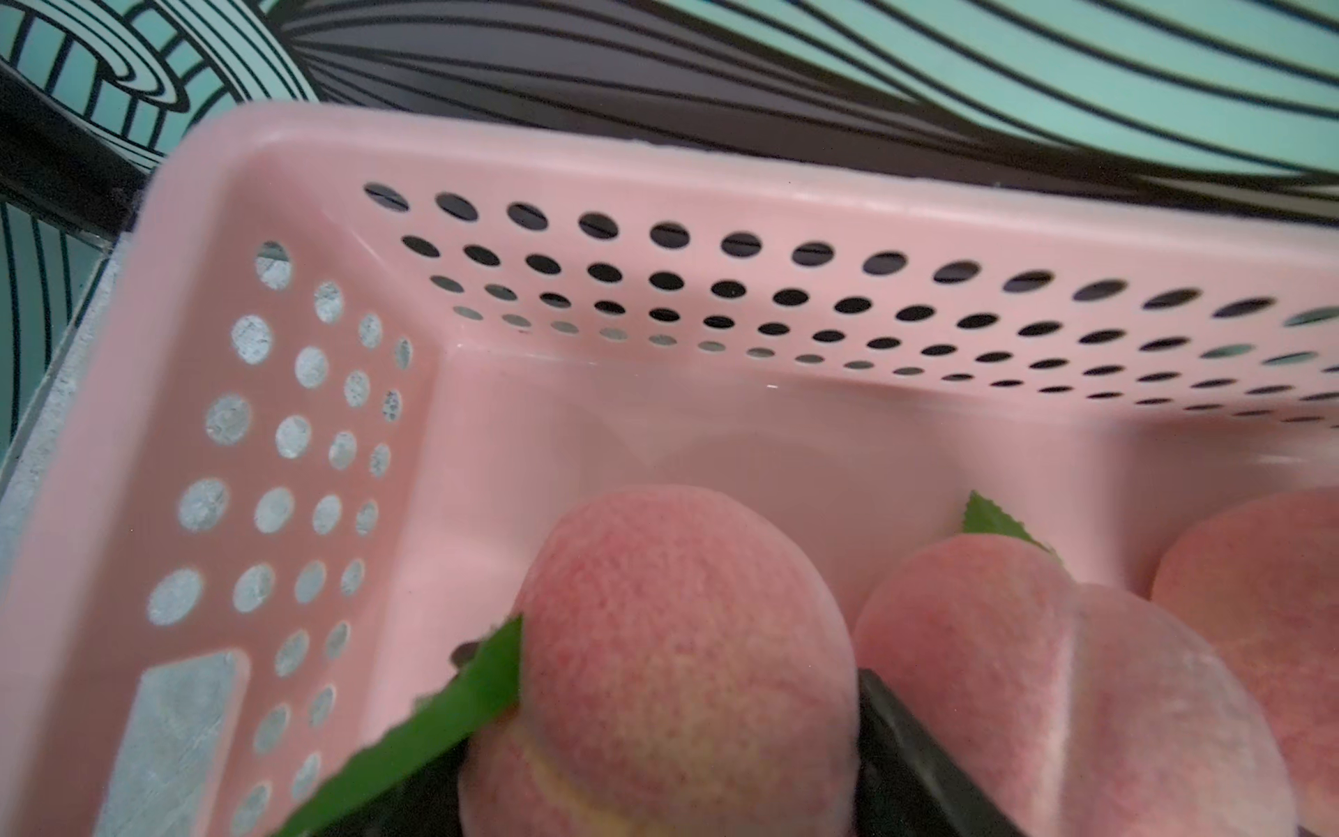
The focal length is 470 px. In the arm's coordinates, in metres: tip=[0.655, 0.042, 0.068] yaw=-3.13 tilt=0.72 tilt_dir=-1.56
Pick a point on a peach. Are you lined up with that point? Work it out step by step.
Peach: pixel (685, 722)
Where the gripper would land if lowered vertically: (660, 692)
Offset right in the picture ≈ 0.003 m
Offset up in the picture ≈ 0.005 m, ignoring height (the point only appears below the landing spot because of the viewpoint)
Picture right, in the arm's axes = (cos(yaw), sin(yaw)) = (cos(-3.13), sin(-3.13)) = (-1.000, -0.012)
Picture up, in the arm's axes = (-sin(yaw), cos(yaw)) = (0.012, -1.000)
Move = offset right × picture right + offset up × picture up = 0.003 × (-1.000, -0.012) + 0.005 × (0.012, -1.000) = (-0.003, -0.005) m
Target = tip + move = (0.655, 0.042) + (-0.003, -0.005) = (0.652, 0.037) m
Distance to move = √((-0.003)² + (-0.005)²) = 0.006 m
Lined up (within 0.02 m)? 0.006 < 0.02, so yes
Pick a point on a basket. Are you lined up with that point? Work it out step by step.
Basket: pixel (541, 321)
Where the gripper would land if lowered vertically: (660, 692)
Offset right in the picture ≈ -0.035 m
Offset up in the picture ≈ 0.087 m
Picture right, in the arm's axes = (cos(yaw), sin(yaw)) = (cos(-3.13), sin(-3.13)) = (-1.000, -0.012)
Picture up, in the arm's axes = (-sin(yaw), cos(yaw)) = (0.012, -1.000)
Move = offset right × picture right + offset up × picture up = -0.035 × (-1.000, -0.012) + 0.087 × (0.012, -1.000) = (0.036, -0.087) m
Target = tip + move = (0.655, 0.042) + (0.036, -0.087) = (0.691, -0.045) m
Distance to move = √(0.036² + (-0.087)²) = 0.094 m
Lined up (within 0.02 m)? 0.094 ≥ 0.02, so no
